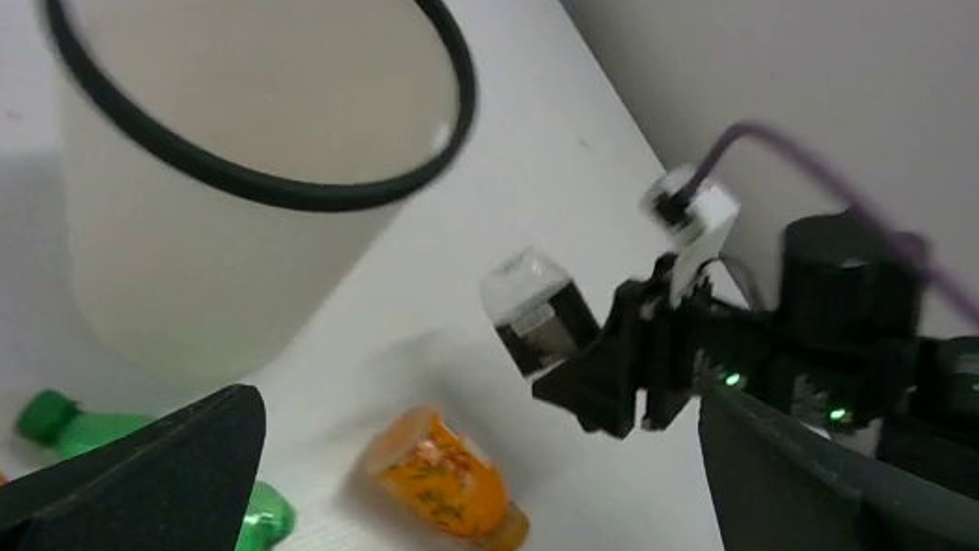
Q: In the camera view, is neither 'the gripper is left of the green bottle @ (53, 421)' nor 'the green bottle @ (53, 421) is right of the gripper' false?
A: No.
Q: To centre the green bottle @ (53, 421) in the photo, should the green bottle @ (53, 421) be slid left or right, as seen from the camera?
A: Right.
